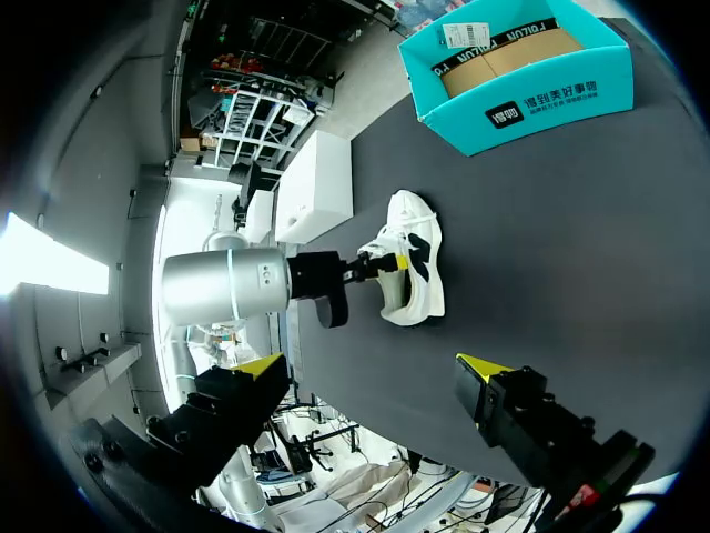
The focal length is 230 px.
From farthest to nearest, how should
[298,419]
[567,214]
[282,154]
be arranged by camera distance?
1. [282,154]
2. [298,419]
3. [567,214]

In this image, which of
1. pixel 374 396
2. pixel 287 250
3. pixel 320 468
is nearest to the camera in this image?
pixel 374 396

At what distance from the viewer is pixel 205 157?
363.5cm

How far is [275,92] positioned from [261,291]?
360.6 centimetres

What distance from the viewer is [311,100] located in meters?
2.575

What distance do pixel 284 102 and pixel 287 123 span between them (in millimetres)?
1239

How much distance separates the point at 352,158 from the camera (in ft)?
2.412

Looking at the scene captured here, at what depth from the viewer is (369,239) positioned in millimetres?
643

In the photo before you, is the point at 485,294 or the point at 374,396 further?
the point at 374,396

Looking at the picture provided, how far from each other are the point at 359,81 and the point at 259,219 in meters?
2.232

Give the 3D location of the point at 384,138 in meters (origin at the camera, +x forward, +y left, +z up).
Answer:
(0.609, -0.038, 0.401)

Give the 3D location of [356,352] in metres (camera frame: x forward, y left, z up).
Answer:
(0.674, 0.045, -0.238)

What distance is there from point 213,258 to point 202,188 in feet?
16.873

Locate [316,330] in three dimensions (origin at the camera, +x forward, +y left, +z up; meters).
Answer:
(0.888, 0.218, -0.226)

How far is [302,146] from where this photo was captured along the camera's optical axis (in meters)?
3.432

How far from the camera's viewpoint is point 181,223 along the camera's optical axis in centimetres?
344.6

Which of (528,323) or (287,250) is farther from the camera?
(287,250)

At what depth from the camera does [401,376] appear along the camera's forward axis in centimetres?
53.1

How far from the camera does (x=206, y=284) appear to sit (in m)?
0.230

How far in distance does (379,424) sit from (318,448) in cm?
300.6

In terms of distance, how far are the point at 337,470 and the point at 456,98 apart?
351.0cm

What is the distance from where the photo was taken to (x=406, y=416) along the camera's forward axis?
0.504 m

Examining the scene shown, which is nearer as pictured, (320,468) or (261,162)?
(320,468)
